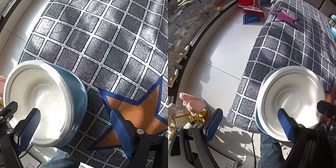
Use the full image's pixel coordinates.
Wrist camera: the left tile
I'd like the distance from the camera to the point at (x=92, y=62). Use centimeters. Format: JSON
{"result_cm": 32.0}
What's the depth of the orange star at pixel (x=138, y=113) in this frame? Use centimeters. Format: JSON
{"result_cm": 30.8}
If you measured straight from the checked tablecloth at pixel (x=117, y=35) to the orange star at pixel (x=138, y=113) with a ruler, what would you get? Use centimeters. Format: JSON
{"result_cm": 26.0}
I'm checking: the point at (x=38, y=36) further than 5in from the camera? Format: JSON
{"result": true}
